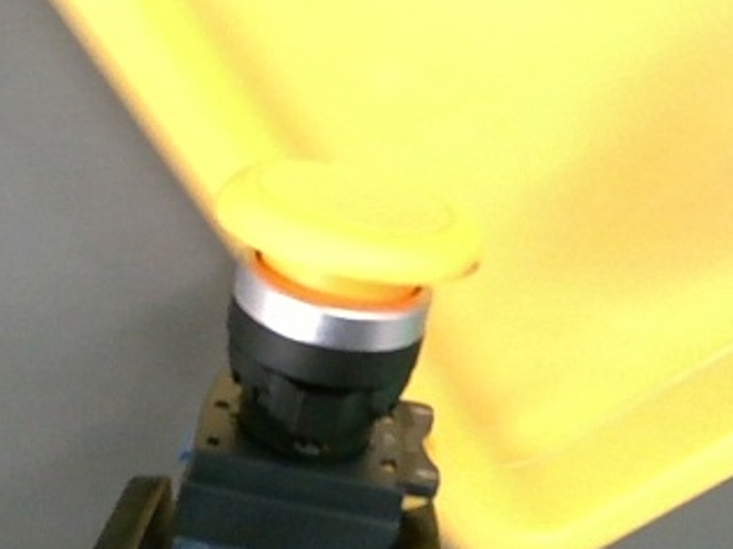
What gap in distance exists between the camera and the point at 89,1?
9.44 inches

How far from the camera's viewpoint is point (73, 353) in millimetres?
309

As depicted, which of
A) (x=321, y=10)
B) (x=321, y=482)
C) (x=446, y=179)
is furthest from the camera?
(x=446, y=179)

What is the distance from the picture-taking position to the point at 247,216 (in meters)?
0.124

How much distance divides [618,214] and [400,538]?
196 mm

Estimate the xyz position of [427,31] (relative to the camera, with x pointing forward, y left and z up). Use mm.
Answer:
(279, -19, 76)

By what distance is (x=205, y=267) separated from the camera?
30.3 cm

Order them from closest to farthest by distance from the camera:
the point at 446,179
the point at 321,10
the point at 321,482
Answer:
1. the point at 321,482
2. the point at 321,10
3. the point at 446,179

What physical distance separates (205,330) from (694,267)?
170 millimetres

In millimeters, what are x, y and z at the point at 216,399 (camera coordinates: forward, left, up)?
(141, 24, -19)

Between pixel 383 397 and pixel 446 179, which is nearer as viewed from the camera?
pixel 383 397

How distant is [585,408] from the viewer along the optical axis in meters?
0.331

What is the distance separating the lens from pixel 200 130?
25.4cm

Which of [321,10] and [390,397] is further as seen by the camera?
[321,10]

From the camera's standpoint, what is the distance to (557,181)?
0.300 meters

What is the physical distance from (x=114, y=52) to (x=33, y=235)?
0.264ft

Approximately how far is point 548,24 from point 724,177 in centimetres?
8.1

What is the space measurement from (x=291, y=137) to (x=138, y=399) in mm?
110

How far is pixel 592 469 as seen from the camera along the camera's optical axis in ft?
1.059

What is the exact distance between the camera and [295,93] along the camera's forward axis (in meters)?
0.282

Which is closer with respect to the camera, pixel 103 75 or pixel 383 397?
pixel 383 397

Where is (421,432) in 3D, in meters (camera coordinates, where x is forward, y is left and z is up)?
(0.152, -0.009, -0.026)

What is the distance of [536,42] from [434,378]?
4.65 inches
